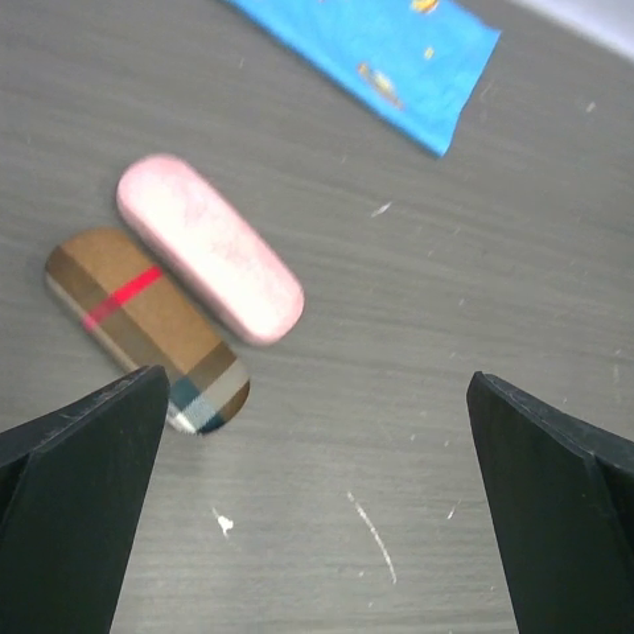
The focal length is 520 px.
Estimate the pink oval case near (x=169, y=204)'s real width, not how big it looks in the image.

2.4 inches

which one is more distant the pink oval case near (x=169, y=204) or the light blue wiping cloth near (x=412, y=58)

the light blue wiping cloth

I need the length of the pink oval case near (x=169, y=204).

6.2 inches

